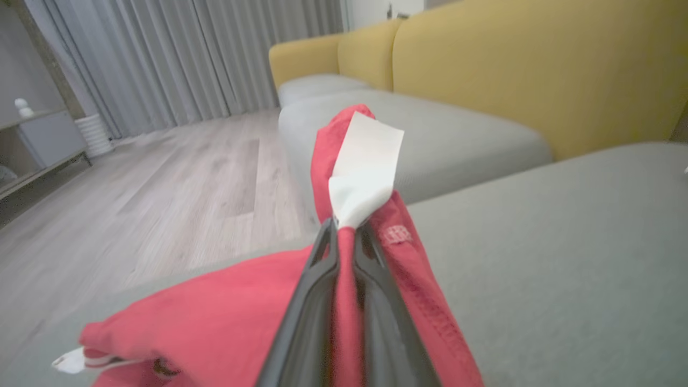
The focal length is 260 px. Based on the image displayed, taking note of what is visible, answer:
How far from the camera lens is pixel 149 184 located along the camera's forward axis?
1585mm

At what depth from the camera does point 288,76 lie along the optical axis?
2.474 meters

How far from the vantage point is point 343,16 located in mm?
2937

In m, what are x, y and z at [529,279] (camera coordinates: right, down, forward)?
(0.161, 0.064, 0.224)

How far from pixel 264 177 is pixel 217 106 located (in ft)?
7.252

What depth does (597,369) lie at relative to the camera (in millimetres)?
159

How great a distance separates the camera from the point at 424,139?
618mm

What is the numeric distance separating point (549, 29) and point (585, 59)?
0.403 feet

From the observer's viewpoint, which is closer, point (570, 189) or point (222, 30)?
point (570, 189)

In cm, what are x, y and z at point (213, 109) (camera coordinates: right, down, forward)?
(-155.9, -114.5, 310.0)

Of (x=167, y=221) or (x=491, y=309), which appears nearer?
(x=491, y=309)

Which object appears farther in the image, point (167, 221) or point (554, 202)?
point (167, 221)

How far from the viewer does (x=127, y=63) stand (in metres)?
2.675

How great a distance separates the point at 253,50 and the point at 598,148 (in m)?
3.288

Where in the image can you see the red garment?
(236, 323)

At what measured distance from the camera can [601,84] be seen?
53.1 centimetres

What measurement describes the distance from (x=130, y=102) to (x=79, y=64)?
0.555 m

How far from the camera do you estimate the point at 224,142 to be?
216.3 centimetres
